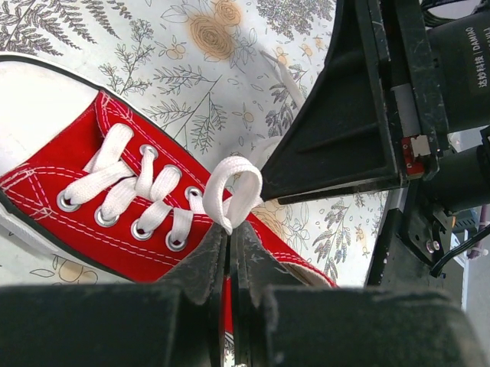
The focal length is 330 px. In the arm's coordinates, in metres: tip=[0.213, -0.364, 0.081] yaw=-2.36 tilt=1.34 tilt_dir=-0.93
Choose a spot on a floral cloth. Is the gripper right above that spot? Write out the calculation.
Floral cloth: pixel (170, 51)
Going straight down, the gripper lands at: (175, 256)
Gap right in the image ≈ -0.020 m
Gap up in the image ≈ 0.154 m
Image right, in the arm's axes = (cos(yaw), sin(yaw)) = (cos(-2.36), sin(-2.36)) = (-0.710, -0.704)
Image up, in the arm's axes = (-sin(yaw), cos(yaw)) = (0.704, -0.710)
Move = gap right · image right + gap up · image up = -0.020 · (-0.710, -0.704) + 0.154 · (0.704, -0.710) = (0.123, -0.095) m
New position = tip + move = (0.213, -0.364) + (0.123, -0.095) = (0.336, -0.459) m
Distance to move = √(0.123² + (-0.095)²) = 0.155 m
Lined up (within 0.02 m)? 0.155 ≥ 0.02, so no
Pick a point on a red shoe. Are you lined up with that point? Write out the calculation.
Red shoe: pixel (57, 156)
Going straight down, the gripper lands at: (175, 256)
Gap right in the image ≈ -0.076 m
Gap up in the image ≈ 0.026 m
Image right, in the arm's axes = (cos(yaw), sin(yaw)) = (cos(-2.36), sin(-2.36)) = (-0.710, -0.704)
Image up, in the arm's axes = (-sin(yaw), cos(yaw)) = (0.704, -0.710)
Move = gap right · image right + gap up · image up = -0.076 · (-0.710, -0.704) + 0.026 · (0.704, -0.710) = (0.072, 0.035) m
New position = tip + move = (0.213, -0.364) + (0.072, 0.035) = (0.285, -0.329) m
Distance to move = √(0.072² + 0.035²) = 0.080 m
Lined up (within 0.02 m)? 0.080 ≥ 0.02, so no
